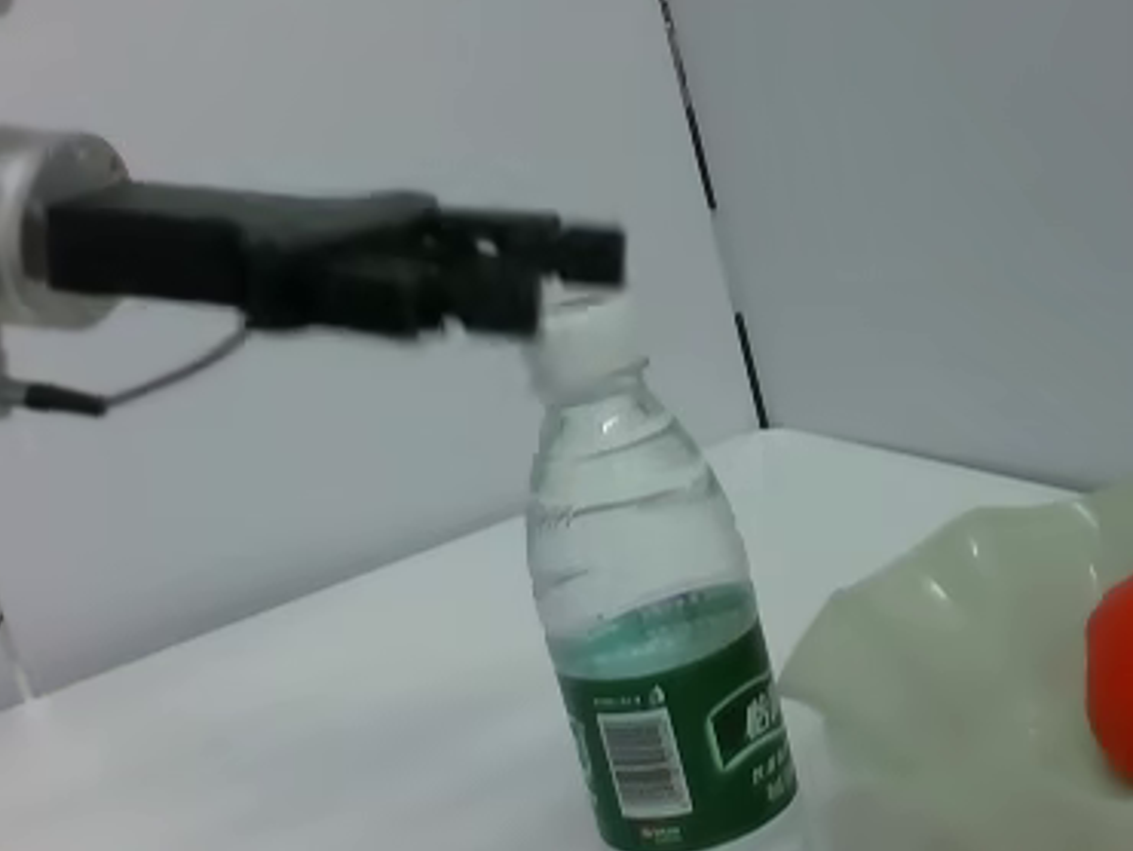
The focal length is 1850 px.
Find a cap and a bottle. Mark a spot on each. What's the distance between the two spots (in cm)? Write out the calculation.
Cap: pixel (589, 344), depth ≈ 48.6 cm
Bottle: pixel (644, 586), depth ≈ 49.3 cm
Difference in the image plane ≈ 6.6 cm
Depth difference = 49.3 - 48.6 = 0.7 cm
Distance = sqrt(difference in the image plane^2 + depth difference^2) = sqrt(6.6^2 + 0.7^2) = 6.6 cm
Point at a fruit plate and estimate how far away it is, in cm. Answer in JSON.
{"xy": [935, 665], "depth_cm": 58.7}
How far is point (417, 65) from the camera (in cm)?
92.6
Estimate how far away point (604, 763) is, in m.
0.505
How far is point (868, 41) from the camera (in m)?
0.838
